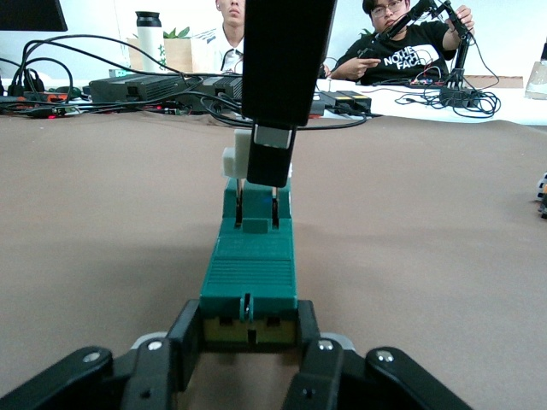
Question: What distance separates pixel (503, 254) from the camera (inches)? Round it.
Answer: 9 inches

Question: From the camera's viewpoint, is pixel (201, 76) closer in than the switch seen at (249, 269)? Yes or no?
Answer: No

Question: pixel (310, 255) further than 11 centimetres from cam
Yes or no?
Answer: Yes

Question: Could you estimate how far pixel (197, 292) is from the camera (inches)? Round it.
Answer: 7 inches

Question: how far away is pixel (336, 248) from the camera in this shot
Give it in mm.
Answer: 228 millimetres

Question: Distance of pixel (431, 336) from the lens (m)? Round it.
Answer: 0.16 metres

